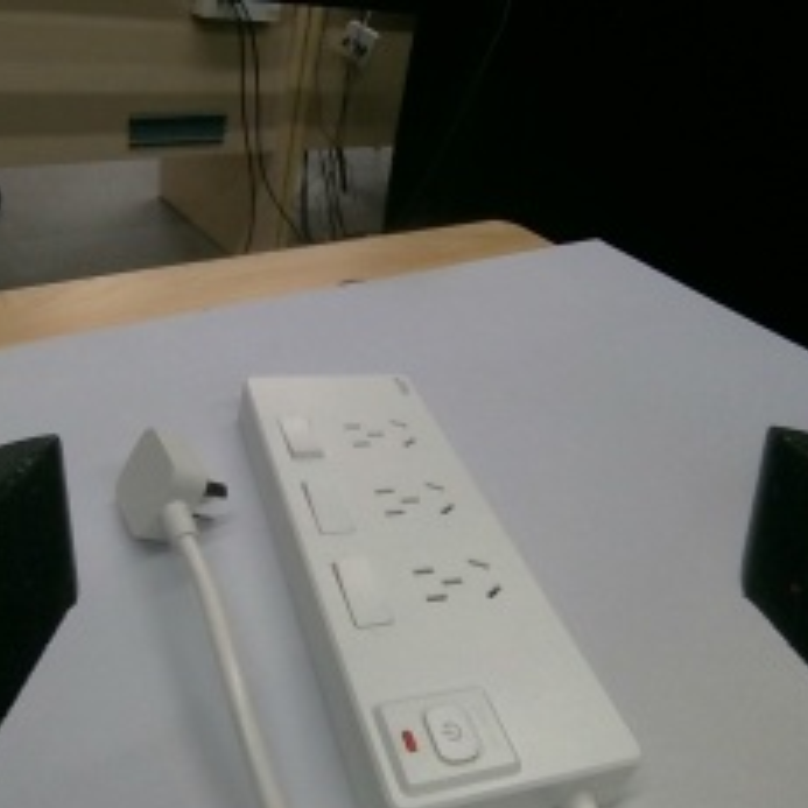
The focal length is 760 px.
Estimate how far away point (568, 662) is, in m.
0.26
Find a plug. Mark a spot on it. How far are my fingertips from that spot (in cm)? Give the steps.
Where the fingertips would meet: at (394, 470), depth ≈ 11.4 cm
Plug: at (166, 477), depth ≈ 28.7 cm
Ahead = object depth - fingertip depth = 28.7 - 11.4 = 17.3 cm
Right of the fingertips ≈ -7.1 cm
Down from the fingertips ≈ 1.4 cm
Total distance = √(ahead² + right² + down²) = √(17.3² + (-7.1)² + 1.4²) = 18.8 cm
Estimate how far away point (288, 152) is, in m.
1.68
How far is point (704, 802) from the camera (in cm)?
25.1
